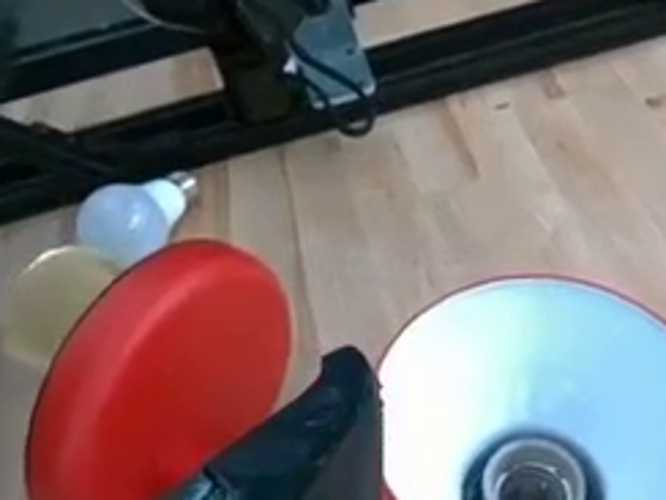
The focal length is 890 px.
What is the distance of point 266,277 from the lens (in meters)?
0.423

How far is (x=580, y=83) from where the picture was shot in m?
0.659

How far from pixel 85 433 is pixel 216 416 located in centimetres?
6.5

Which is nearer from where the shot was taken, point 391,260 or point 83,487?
point 83,487

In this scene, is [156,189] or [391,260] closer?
[391,260]

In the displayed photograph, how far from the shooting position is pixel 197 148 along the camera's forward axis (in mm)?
697

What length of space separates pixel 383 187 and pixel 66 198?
0.250 meters

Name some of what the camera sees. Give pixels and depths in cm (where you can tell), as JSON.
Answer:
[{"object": "lightbulb", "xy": [137, 214], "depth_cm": 61.1}, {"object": "clear yellowish cup", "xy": [64, 307]}]

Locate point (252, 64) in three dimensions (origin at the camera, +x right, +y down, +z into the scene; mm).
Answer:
(-56, -137, 664)

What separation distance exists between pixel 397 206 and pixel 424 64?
0.527 feet

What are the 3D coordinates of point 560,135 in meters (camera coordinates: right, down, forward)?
(0.166, -0.083, 0.620)

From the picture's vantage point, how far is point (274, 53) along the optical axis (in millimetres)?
666

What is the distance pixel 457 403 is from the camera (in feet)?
1.115

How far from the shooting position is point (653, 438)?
319mm

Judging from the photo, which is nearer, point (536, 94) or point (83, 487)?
point (83, 487)

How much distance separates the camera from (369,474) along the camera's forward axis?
92 mm

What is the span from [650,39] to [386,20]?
9.50 inches

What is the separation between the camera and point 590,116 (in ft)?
2.057
